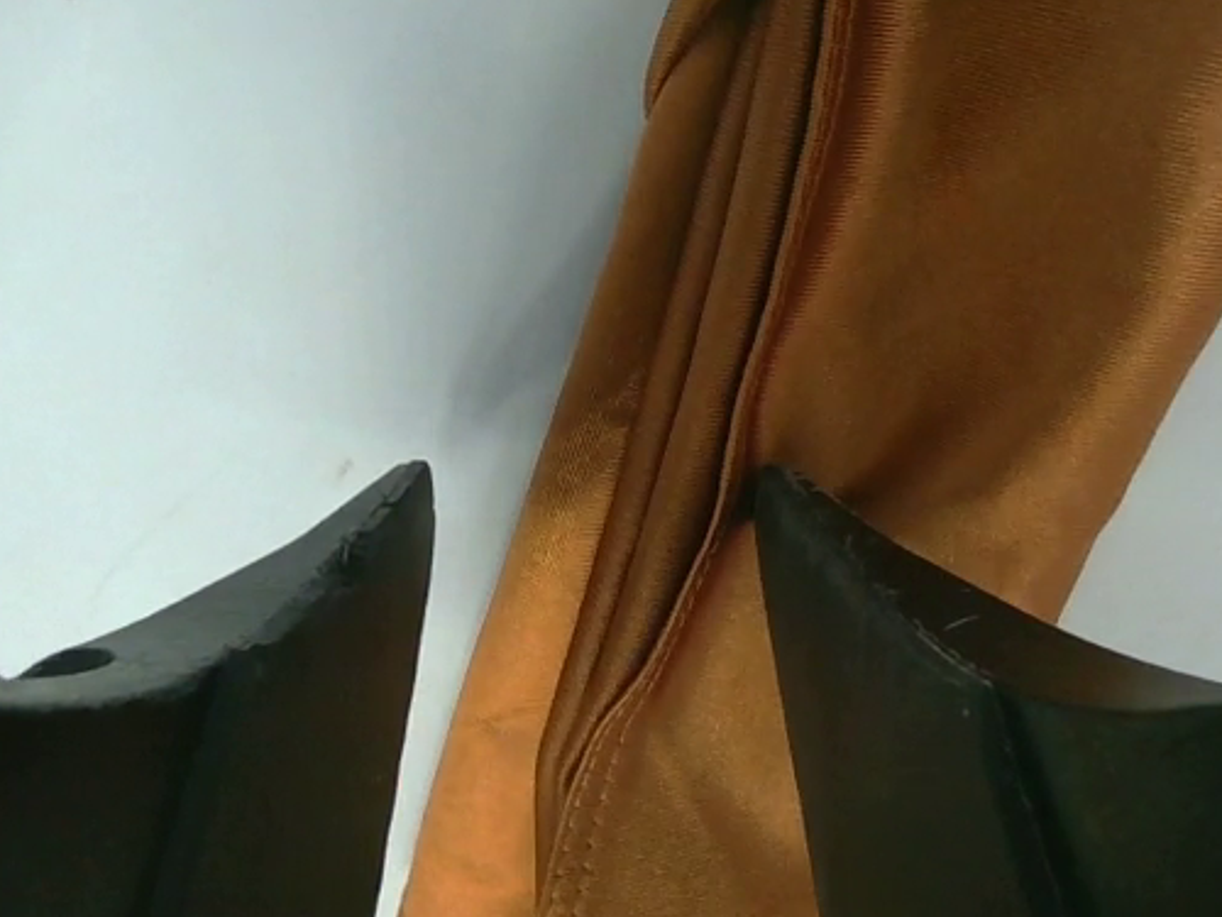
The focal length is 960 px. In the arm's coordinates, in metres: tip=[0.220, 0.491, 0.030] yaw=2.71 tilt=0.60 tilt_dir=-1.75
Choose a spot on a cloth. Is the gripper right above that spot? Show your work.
Cloth: pixel (1010, 64)
Spot straight below the gripper: (588, 461)
Gap right in the image ≈ 0.059 m
Gap up in the image ≈ 0.059 m
Image right, in the arm's axes = (cos(yaw), sin(yaw)) = (cos(2.71), sin(2.71)) = (-0.908, 0.418)
Image up, in the arm's axes = (-sin(yaw), cos(yaw)) = (-0.418, -0.908)
Move = gap right * image right + gap up * image up = 0.059 * (-0.908, 0.418) + 0.059 * (-0.418, -0.908) = (-0.078, -0.029) m
Goal = tip + move = (0.220, 0.491) + (-0.078, -0.029) = (0.142, 0.462) m
Distance to move = sqrt((-0.078)^2 + (-0.029)^2) = 0.083 m
Lined up (within 0.02 m)? 0.083 >= 0.02, so no
